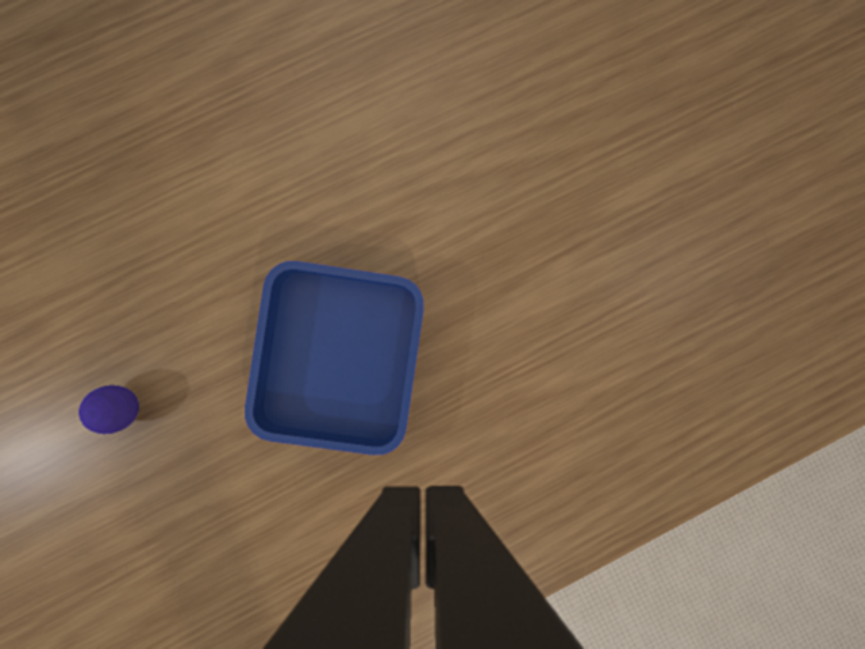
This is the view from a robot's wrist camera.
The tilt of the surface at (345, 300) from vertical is 90°.
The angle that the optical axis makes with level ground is 87°.
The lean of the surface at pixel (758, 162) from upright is 90°.
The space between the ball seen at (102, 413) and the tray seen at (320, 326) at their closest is 9.2 centimetres.
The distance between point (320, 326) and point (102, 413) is 17.8 centimetres.
